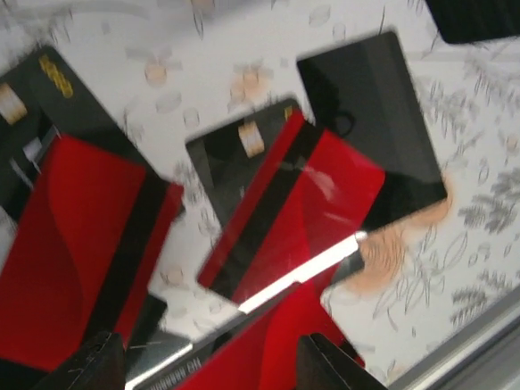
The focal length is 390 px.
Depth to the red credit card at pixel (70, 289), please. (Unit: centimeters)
about 14.9 centimeters

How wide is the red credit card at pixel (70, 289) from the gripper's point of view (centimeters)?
about 5.4 centimeters

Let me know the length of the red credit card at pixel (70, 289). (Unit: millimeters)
about 87 millimeters

